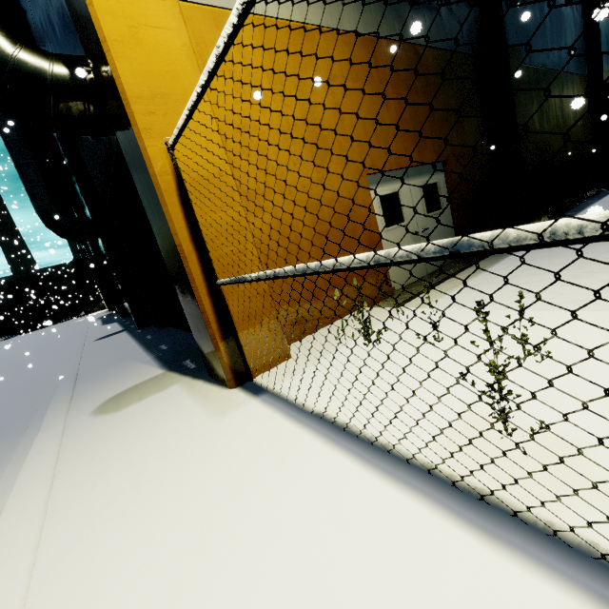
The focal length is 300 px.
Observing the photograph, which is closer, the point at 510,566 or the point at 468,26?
the point at 510,566

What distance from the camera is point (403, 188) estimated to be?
6.83 meters

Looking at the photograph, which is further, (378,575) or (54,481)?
(54,481)

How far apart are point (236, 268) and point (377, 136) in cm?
433

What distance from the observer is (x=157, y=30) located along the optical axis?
3.38 metres

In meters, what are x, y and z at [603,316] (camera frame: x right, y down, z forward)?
(3.03, 0.12, 3.08)

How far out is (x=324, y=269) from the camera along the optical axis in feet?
6.57

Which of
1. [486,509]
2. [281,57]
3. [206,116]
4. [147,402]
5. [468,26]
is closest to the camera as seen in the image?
[486,509]

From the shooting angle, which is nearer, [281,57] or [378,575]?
[378,575]

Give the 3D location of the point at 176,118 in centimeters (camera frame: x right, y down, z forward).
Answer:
(-147, -214, 351)

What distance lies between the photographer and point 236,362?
13.0ft

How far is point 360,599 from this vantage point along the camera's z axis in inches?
53.3

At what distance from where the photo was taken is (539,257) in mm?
6379

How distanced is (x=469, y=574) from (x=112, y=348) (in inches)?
423

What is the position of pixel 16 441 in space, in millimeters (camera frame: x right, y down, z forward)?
(-4852, 2302, 5133)

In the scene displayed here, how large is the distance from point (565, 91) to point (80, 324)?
1579 inches

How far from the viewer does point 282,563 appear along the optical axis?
63.4 inches

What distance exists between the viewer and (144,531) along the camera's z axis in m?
2.09

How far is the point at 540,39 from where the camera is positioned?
10750 mm

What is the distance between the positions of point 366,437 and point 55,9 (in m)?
10.0

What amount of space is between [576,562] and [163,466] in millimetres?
2846

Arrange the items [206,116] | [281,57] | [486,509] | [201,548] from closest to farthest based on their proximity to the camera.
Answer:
[486,509]
[201,548]
[206,116]
[281,57]

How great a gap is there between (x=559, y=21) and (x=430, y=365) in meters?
16.8
